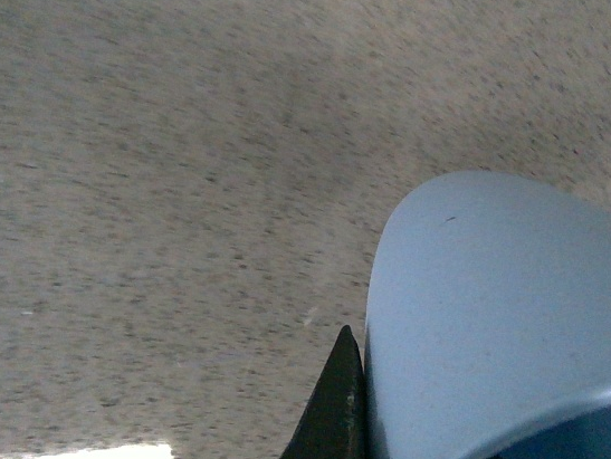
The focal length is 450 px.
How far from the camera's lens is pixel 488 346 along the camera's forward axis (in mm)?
63

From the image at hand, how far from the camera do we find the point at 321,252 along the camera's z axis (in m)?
0.218

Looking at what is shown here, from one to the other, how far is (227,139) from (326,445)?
0.175m

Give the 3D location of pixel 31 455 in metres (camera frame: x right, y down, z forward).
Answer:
(-0.130, 0.107, 0.209)

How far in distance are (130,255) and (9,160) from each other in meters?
0.072

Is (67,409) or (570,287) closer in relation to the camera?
(570,287)

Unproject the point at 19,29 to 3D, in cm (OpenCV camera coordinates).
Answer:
(-13.4, -9.4, 21.5)

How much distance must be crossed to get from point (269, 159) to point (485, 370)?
0.171m

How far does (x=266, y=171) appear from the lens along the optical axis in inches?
8.56

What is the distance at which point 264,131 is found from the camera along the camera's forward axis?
21.8 centimetres

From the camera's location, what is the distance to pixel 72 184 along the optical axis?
0.214 meters

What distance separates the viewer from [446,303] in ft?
0.248

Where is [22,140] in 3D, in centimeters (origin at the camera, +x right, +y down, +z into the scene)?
(-13.3, -4.2, 21.4)

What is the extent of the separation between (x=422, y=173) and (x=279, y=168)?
0.231 ft

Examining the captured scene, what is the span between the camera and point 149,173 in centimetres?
21.6

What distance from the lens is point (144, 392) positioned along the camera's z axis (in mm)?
212

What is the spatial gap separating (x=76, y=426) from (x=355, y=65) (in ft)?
0.720

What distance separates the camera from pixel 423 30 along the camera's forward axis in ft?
0.724

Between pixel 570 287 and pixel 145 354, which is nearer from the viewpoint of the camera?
pixel 570 287

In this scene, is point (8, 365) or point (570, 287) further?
point (8, 365)
